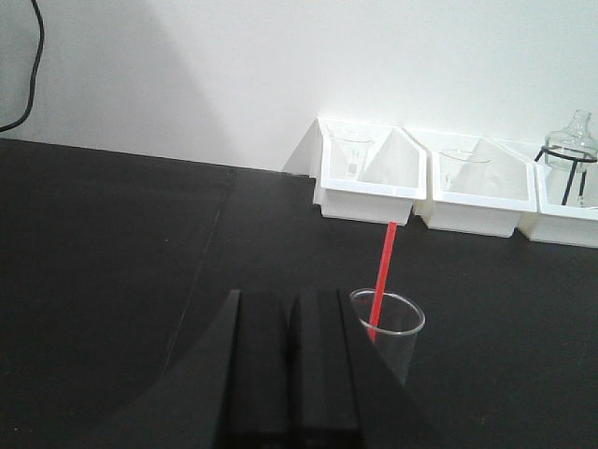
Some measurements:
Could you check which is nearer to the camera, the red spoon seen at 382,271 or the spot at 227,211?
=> red spoon seen at 382,271
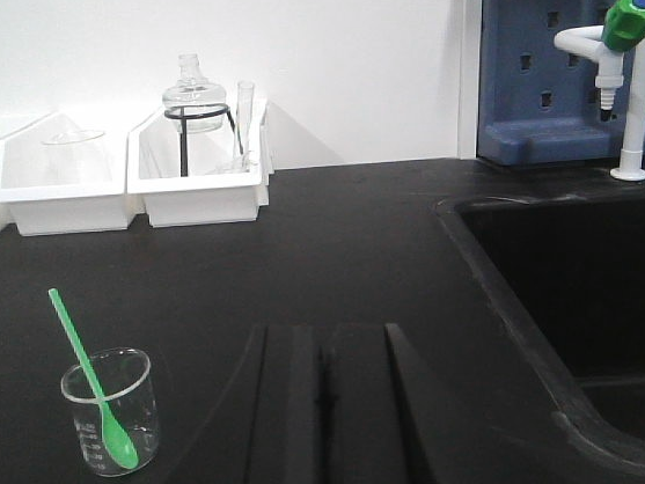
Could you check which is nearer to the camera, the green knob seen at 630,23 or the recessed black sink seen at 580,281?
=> green knob
